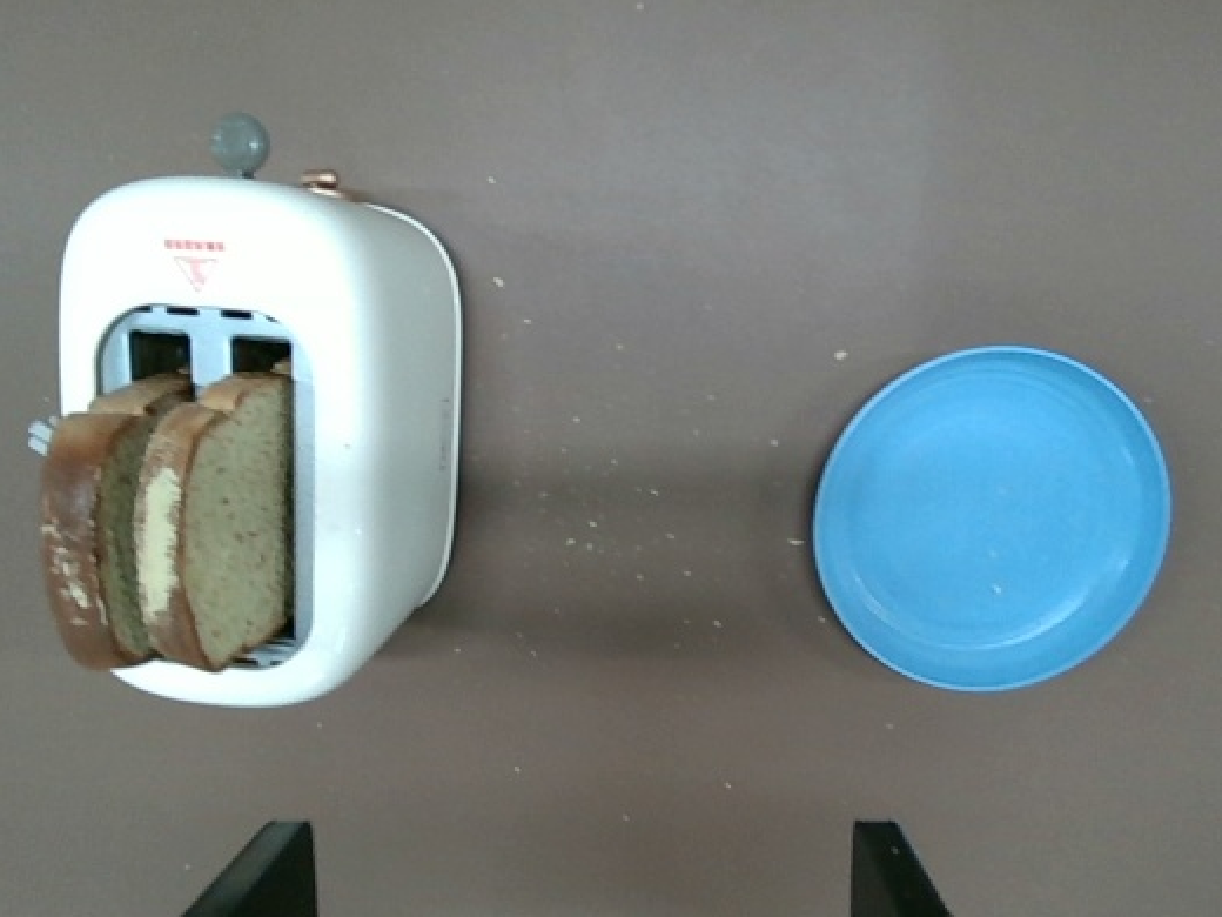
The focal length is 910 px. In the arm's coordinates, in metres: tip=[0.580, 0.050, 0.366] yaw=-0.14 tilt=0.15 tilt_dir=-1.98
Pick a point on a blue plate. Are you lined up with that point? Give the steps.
Blue plate: at (995, 494)
Spot straight below the gripper: (651, 455)
Offset right in the image ≈ 0.197 m
Offset up in the image ≈ -0.026 m
Image right, in the arm's axes = (cos(yaw), sin(yaw)) = (cos(-0.14), sin(-0.14)) = (0.990, -0.140)
Image up, in the arm's axes = (-sin(yaw), cos(yaw)) = (0.140, 0.990)
Move = offset right × image right + offset up × image up = 0.197 × (0.990, -0.140) + (-0.026) × (0.140, 0.990) = (0.191, -0.053) m
New position = tip + move = (0.580, 0.050) + (0.191, -0.053) = (0.771, -0.003) m
Length of the move = √(0.191² + (-0.053)²) = 0.198 m
Lined up (within 0.02 m)? 0.198 ≥ 0.02, so no
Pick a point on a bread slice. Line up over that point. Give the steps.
Bread slice: at (90, 471)
Spot straight below the gripper: (651, 455)
Offset right in the image ≈ -0.182 m
Offset up in the image ≈ 0.040 m
Image right, in the arm's axes = (cos(yaw), sin(yaw)) = (cos(-0.14), sin(-0.14)) = (0.990, -0.140)
Image up, in the arm's axes = (-sin(yaw), cos(yaw)) = (0.140, 0.990)
Move = offset right × image right + offset up × image up = -0.182 × (0.990, -0.140) + 0.040 × (0.140, 0.990) = (-0.175, 0.065) m
New position = tip + move = (0.580, 0.050) + (-0.175, 0.065) = (0.405, 0.115) m
Length of the move = √((-0.175)² + 0.065²) = 0.187 m
Already lined up (within 0.02 m)? 0.187 ≥ 0.02, so no
